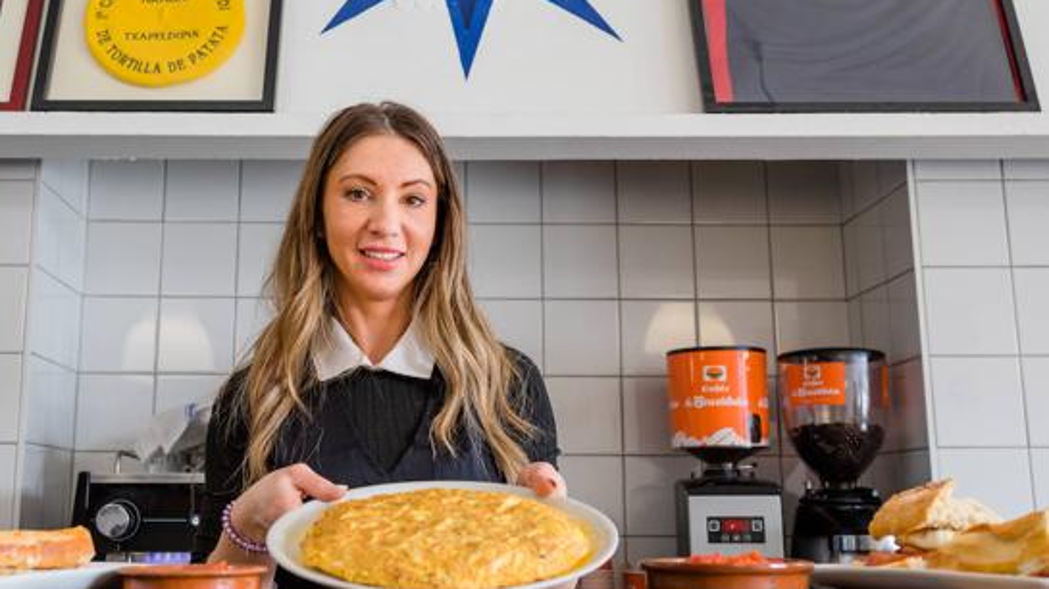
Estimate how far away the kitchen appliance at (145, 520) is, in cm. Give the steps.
Edges: (71, 515), (200, 515)
Real size ≈ 27.5 cm
Size in the image = 200 - 71 = 129 px
Focal length ≈ 1190 px
Distance = focal length * real size / size in the image = 1190 * 27.5 / 129 = 253.7 cm
